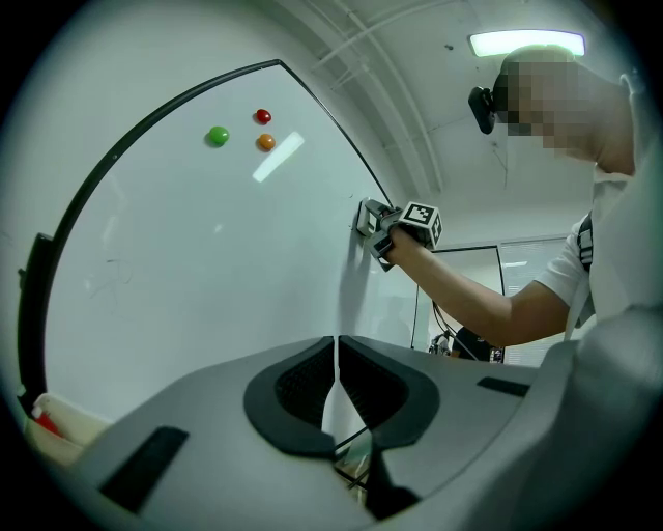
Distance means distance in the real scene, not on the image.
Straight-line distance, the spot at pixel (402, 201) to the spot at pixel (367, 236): 235.9 centimetres.
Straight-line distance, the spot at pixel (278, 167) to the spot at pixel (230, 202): 11.0 centimetres.
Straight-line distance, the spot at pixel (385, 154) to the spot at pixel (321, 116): 221.2 centimetres.
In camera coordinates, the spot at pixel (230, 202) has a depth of 17.9 centimetres.
